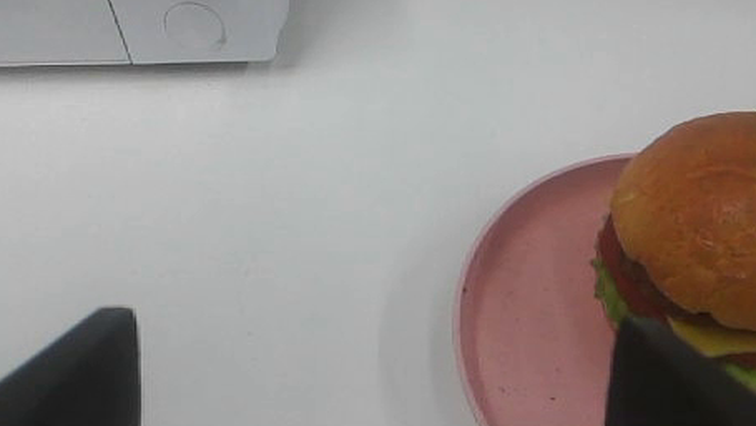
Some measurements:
**Based on this wrist cam shot, is the burger at (746, 243) left of where the TCP is now? Reply YES or NO.**
NO

**Exercise: find the lateral displacement from the fingertips to the round pink plate at (530, 360). Give it in centimetres.**
It's 7 centimeters to the right.

**What is the depth value of the burger at (746, 243)? Give it in centimetres.**
About 32 centimeters from the camera.

**How far is the round pink plate at (530, 360) beyond where the jaws currently end, along the gripper axis? Give it in centimetres.**
22 centimeters ahead.

